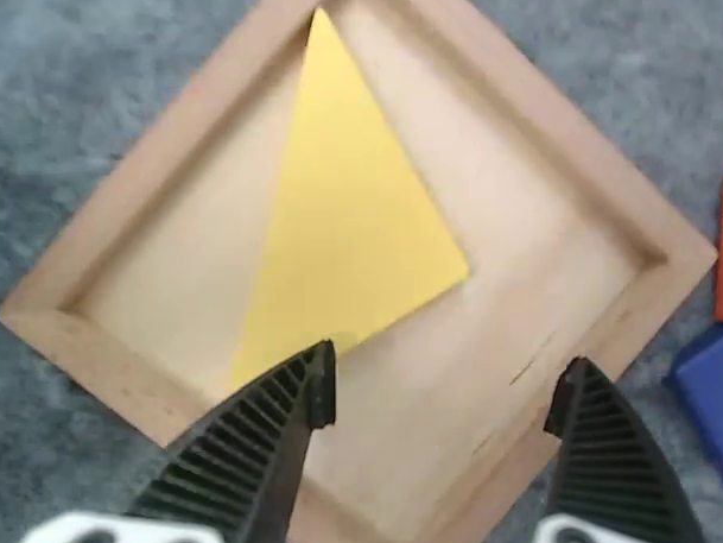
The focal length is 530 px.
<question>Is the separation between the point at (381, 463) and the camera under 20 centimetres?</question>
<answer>yes</answer>
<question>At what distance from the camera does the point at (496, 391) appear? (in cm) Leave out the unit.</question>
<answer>13.7</answer>
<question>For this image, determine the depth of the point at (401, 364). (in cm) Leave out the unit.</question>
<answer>13.4</answer>
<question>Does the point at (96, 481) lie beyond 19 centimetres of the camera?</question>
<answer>no</answer>
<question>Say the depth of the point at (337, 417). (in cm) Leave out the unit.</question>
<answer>13.3</answer>
